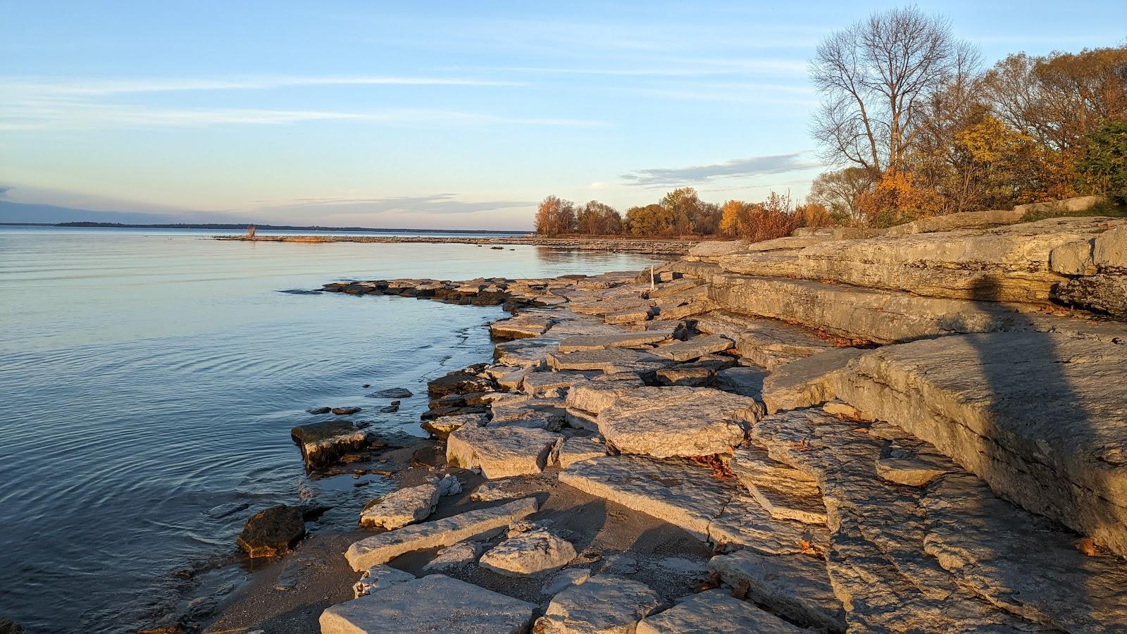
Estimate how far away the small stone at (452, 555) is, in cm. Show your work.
Opposite edges: (422, 568), (482, 547)
Actual size: about 40.0 cm
Size in the image = sqrt((482 - 422)^2 + (568 - 547)^2) = 64 px
Focal length: about 650 px
Distance from the camera = focal length * actual size / size in the image = 650 * 40.0 / 64 = 406.2 cm
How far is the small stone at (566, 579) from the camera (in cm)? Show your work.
Opposite edges: (541, 590), (591, 570)
Actual size: about 30.0 cm
Size in the image = sqrt((591 - 541)^2 + (590 - 570)^2) = 54 px
Distance from the camera = focal length * actual size / size in the image = 650 * 30.0 / 54 = 361.1 cm
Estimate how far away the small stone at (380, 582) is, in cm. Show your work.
Opposite edges: (353, 596), (415, 575)
Actual size: about 38.3 cm
Size in the image = sqrt((415 - 353)^2 + (596 - 575)^2) = 65 px
Distance from the camera = focal length * actual size / size in the image = 650 * 38.3 / 65 = 383.0 cm
